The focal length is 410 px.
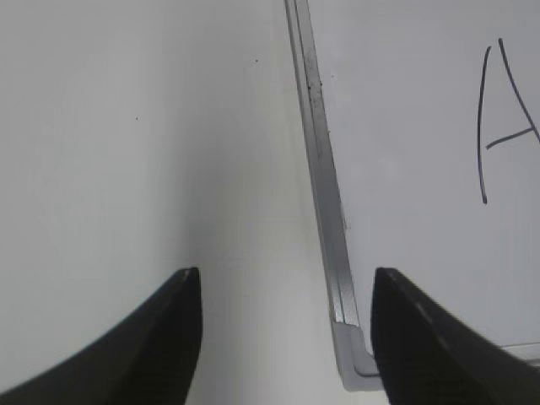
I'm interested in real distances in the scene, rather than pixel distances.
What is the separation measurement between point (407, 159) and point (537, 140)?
9.5 cm

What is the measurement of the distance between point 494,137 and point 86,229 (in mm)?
326

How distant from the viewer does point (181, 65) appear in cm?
35.7

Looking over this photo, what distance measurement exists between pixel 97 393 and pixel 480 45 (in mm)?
362

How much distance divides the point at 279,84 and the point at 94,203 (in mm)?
180

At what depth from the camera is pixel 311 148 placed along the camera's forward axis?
0.331 metres

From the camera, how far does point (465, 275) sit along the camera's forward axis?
0.300 meters

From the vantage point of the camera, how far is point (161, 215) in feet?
1.090

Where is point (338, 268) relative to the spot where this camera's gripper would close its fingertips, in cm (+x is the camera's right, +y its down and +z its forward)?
(4.8, 2.4, 18.8)

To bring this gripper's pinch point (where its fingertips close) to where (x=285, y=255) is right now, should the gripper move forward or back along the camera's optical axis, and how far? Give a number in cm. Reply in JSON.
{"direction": "forward", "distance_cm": 19.7}

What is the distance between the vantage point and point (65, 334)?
0.320 m

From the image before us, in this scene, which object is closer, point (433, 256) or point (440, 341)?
point (440, 341)

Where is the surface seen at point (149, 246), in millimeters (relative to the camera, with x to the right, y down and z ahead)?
(-95, 46, 328)

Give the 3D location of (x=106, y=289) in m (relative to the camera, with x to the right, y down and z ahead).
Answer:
(-0.127, 0.078, 0.324)

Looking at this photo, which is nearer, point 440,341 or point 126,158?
point 440,341

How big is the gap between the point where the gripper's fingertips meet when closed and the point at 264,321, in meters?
0.198

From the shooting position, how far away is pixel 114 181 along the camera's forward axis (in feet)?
1.122

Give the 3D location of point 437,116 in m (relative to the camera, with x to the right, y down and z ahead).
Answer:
(0.130, -0.057, 0.325)

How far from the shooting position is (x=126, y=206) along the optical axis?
0.337 metres

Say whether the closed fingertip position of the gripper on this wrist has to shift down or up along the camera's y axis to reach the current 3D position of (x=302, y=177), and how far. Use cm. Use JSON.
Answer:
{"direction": "up", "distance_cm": 4.4}

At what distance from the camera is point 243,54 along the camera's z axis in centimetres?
35.3

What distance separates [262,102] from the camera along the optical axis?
34.3 cm

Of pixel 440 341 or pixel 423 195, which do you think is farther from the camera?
pixel 423 195

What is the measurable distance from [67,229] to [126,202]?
0.052 meters

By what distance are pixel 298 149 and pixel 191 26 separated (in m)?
0.146
